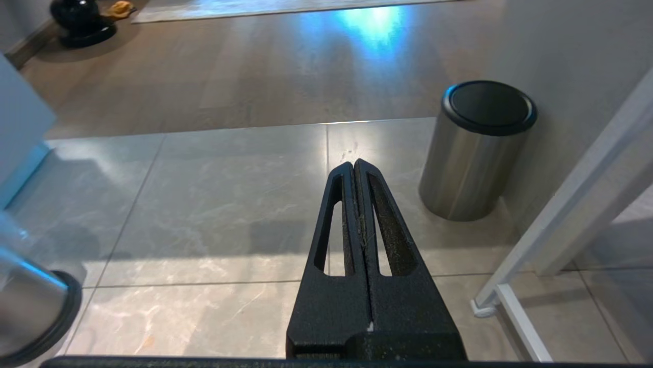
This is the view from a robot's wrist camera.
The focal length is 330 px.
Q1. how far is the spot at (298, 227) from the white frame leg at (510, 297) in real life
Measure in m.
A1. 0.522m

Q2. Is the camera closer to the spot at (48, 135) than to the white frame leg at (510, 297)?
A2. No

Q3. Determine whether the spot at (25, 98) is positioned at a distance of less than 0.5m from the camera.
A3. No

Q4. If I'm looking through this camera, how far away is the spot at (146, 159)? Measure in m.
A4. 1.097m

Q5. Distance from camera: which is greater, the spot at (247, 121) or the spot at (298, 227)?
A5. The spot at (247, 121)

